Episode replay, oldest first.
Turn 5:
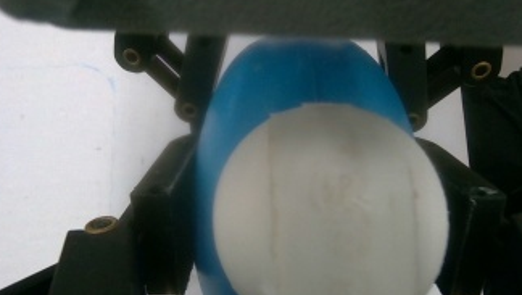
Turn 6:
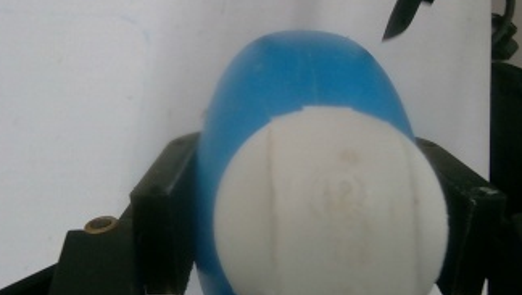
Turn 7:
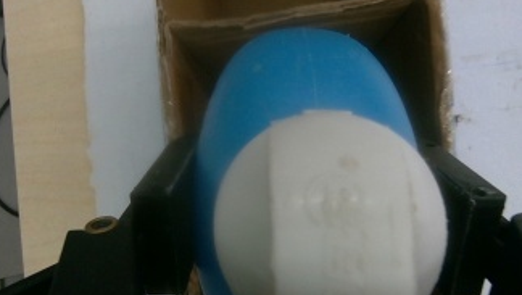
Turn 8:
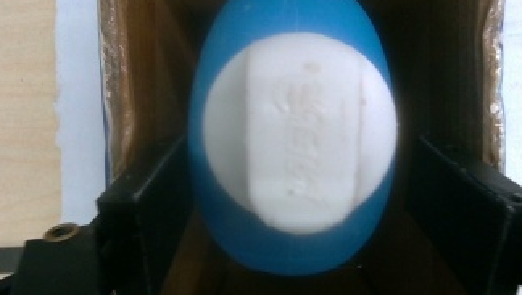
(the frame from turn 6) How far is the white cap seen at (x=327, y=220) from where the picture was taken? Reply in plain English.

The range from the camera to the white cap seen at (x=327, y=220) is 0.052m.

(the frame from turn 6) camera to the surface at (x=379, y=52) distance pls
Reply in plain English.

Looking through the camera, the surface at (x=379, y=52) is about 0.305m away.

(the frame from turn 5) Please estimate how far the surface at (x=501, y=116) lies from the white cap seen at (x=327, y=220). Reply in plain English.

The surface at (x=501, y=116) and the white cap seen at (x=327, y=220) are 0.455m apart.

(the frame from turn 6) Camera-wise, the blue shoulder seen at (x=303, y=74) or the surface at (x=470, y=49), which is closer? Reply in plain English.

Depth-wise, of the blue shoulder seen at (x=303, y=74) and the surface at (x=470, y=49), the nearer is the blue shoulder seen at (x=303, y=74).

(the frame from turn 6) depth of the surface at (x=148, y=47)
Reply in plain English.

Measured from the camera, the surface at (x=148, y=47) is 0.315m away.

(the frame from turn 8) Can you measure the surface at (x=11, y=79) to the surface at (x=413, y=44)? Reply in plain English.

Straight-line distance, the surface at (x=11, y=79) to the surface at (x=413, y=44): 0.297m.

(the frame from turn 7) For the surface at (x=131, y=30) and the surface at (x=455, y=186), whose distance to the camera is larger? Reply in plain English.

Comparing how far the surface at (x=131, y=30) and the surface at (x=455, y=186) are from the camera, the farther is the surface at (x=131, y=30).

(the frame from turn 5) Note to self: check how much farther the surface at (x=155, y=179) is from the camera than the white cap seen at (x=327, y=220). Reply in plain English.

Subtracting the depth of the white cap seen at (x=327, y=220) from that of the surface at (x=155, y=179) gives 0.028m.

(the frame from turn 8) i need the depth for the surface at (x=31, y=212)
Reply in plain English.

The surface at (x=31, y=212) appears at a camera distance of 0.275m.

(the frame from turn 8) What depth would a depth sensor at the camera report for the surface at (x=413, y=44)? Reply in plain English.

The distance from the camera to the surface at (x=413, y=44) is 0.124m.

